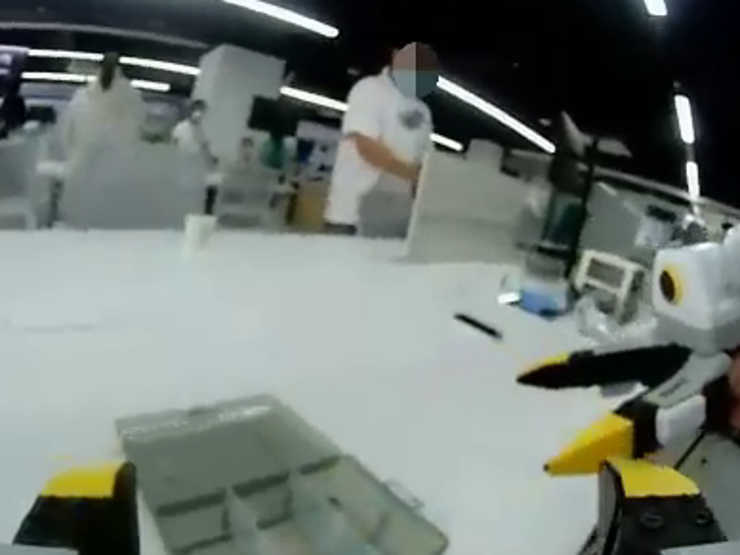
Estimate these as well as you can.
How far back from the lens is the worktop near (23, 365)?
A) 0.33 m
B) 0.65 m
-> A
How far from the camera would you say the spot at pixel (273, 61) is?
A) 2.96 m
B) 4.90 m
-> B
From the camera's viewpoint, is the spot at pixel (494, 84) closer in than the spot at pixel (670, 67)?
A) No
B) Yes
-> A
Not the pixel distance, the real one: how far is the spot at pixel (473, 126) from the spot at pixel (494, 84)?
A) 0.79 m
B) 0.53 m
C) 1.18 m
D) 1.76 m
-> A
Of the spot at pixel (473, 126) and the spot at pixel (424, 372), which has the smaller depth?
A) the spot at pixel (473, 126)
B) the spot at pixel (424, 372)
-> B
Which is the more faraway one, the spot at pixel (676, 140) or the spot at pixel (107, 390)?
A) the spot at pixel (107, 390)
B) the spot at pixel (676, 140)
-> B
